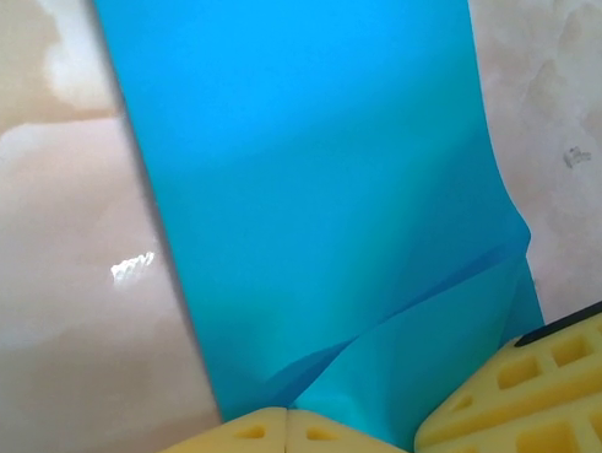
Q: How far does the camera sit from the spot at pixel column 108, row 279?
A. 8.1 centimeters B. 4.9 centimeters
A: A.
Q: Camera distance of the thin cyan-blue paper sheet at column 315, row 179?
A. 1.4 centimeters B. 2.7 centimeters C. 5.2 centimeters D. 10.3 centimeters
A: D.
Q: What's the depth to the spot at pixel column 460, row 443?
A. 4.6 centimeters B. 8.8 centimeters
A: B.
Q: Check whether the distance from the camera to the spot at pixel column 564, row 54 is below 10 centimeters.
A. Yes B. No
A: B.
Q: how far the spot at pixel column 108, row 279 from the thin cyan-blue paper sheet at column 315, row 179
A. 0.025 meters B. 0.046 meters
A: B.
